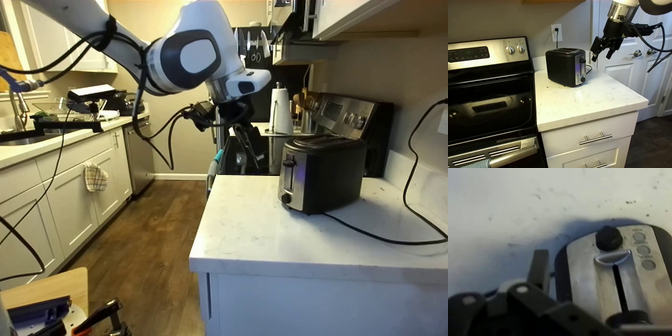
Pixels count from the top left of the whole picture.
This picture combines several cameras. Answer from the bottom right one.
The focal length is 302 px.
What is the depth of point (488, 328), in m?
0.11
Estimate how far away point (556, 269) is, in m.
0.36
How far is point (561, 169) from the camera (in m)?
0.30
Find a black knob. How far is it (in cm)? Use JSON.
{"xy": [609, 239], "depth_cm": 32.9}
